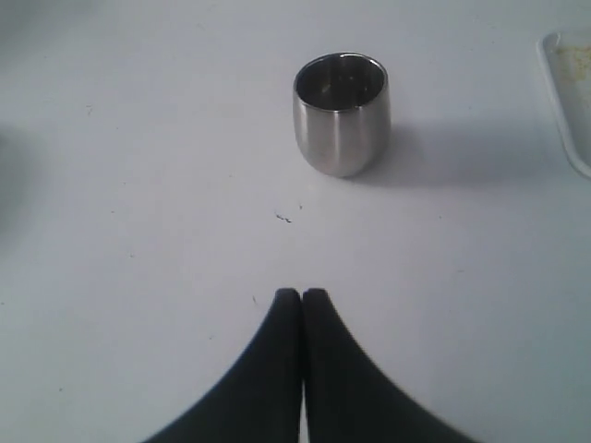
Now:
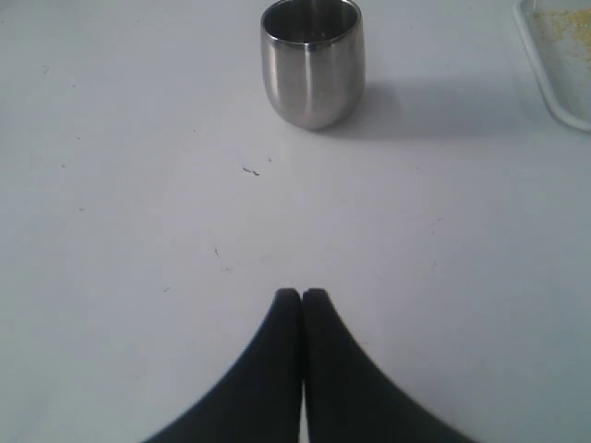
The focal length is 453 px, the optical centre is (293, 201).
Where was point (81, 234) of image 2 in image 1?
[135, 283]
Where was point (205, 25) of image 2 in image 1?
[235, 61]
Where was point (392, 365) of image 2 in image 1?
hidden
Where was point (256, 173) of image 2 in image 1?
[288, 221]
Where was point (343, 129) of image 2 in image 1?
[369, 175]
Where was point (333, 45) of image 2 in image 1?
[361, 109]
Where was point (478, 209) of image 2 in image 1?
[498, 263]
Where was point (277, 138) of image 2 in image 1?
[307, 185]
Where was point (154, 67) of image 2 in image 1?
[190, 108]
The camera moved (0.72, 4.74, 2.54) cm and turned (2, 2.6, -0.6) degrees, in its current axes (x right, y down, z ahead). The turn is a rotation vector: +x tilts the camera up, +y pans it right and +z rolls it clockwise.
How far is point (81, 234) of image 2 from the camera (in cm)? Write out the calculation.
In image 1: (135, 283)
Lens distortion: small
With the camera's turn undone = (135, 283) rotated by (-2, -2.6, 0.6) degrees = (109, 299)
Disparity in y = 299 - 234 = 65 px
Pixels from centre = 299 - 201 = 98 px
Depth = (focal length · move down - pixels from centre · move ahead) / disparity = (453 · 4.74 - 98 · 2.54) / 65 = (2147.22 - 248.92) / 65 = 1898.3 / 65 = 29.2 cm
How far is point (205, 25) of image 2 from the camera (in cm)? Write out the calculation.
In image 1: (235, 61)
Lens distortion: small
With the camera's turn undone = (235, 61) rotated by (-2, -2.6, 0.6) degrees = (216, 77)
Disparity in y = 77 - 25 = 52 px
Pixels from centre = 77 - 201 = -124 px
Depth = (focal length · move down - pixels from centre · move ahead) / disparity = (453 · 4.74 - (-124) · 2.54) / 52 = (2147.22 - (-314.96)) / 52 = 2462.18 / 52 = 47.3 cm
